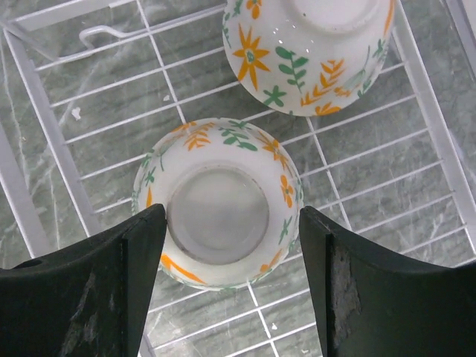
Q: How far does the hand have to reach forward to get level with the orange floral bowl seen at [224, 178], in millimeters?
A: 13 millimeters.
